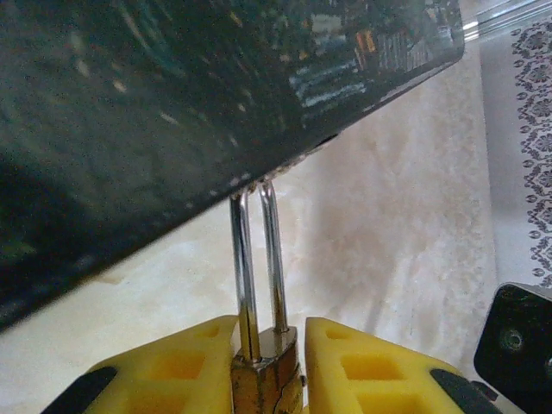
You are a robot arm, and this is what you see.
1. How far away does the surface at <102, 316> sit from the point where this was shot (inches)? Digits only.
4.4
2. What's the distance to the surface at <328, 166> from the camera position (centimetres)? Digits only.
21.2
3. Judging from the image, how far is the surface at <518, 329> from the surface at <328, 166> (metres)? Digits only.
0.126
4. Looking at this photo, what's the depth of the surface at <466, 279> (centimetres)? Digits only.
40.0
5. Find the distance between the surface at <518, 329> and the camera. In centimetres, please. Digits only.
12.8
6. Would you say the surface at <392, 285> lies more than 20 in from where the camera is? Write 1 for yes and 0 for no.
0
